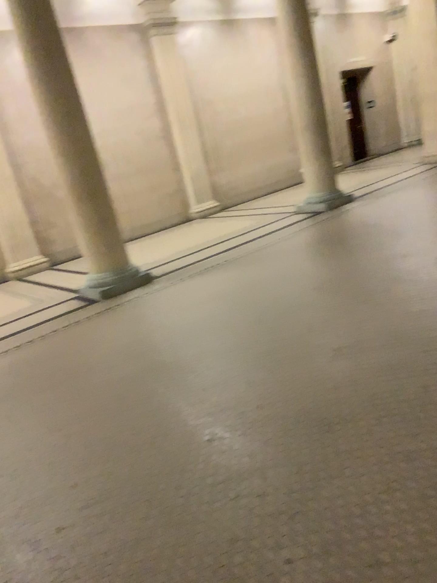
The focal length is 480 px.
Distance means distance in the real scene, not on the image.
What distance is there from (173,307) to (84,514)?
110 inches

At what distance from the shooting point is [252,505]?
1.98 meters

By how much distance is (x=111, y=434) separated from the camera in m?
2.75

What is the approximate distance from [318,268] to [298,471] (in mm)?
2990

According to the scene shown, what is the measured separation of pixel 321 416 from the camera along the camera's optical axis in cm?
245

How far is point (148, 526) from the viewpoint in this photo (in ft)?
6.55

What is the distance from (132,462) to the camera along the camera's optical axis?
2.45 metres

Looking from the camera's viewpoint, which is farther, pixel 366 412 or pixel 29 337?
pixel 29 337

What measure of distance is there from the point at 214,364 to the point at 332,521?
1.66 metres

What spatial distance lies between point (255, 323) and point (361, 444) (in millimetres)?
1814

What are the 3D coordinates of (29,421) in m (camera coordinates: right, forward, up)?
(-1.22, 3.15, -0.88)

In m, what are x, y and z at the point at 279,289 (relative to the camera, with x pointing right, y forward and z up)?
(0.59, 4.55, -0.04)

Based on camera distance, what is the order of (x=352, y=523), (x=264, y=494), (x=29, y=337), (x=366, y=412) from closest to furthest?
(x=352, y=523) → (x=264, y=494) → (x=366, y=412) → (x=29, y=337)

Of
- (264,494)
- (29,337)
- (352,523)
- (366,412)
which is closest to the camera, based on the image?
(352,523)

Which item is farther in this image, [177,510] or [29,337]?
[29,337]

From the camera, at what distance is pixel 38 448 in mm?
2791

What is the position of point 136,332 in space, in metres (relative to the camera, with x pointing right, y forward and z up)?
(-0.73, 4.39, -0.43)

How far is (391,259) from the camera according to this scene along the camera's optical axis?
15.0ft

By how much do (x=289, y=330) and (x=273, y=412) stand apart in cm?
110

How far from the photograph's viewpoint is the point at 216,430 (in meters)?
2.55

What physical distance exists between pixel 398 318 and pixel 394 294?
1.60 ft

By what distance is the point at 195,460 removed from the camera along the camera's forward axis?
2.34 m
